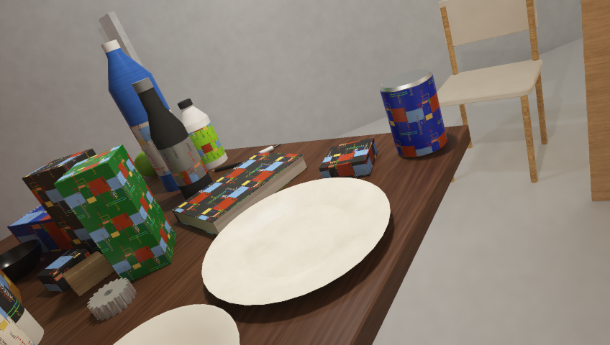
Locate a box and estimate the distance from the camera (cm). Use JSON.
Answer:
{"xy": [60, 267], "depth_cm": 56.6}

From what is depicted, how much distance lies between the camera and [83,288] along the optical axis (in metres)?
0.535

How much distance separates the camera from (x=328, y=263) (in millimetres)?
390

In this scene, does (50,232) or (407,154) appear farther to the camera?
(50,232)

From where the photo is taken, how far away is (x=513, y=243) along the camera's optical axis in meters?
1.464

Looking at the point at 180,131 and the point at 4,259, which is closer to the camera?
the point at 180,131

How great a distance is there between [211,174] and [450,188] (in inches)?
58.37

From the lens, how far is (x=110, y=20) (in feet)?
7.661

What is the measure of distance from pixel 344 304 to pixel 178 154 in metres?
0.429

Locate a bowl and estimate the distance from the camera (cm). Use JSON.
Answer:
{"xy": [22, 264], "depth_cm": 64.8}

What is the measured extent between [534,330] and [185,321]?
1154 millimetres

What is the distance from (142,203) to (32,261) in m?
0.322

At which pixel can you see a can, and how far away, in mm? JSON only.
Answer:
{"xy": [413, 113], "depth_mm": 510}

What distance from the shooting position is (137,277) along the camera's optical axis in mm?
520

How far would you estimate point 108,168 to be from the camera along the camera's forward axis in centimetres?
46.4

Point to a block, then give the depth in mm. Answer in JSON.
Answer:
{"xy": [88, 273], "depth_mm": 538}

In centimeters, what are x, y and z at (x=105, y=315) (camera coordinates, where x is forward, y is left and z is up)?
(45.6, 24.3, -17.4)

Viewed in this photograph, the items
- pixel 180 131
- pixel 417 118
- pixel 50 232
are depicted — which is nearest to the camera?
pixel 417 118

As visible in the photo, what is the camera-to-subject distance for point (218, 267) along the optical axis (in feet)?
1.474

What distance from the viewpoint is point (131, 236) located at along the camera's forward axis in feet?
1.637

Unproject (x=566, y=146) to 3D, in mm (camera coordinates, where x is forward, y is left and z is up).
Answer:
(1906, -1328, 130)
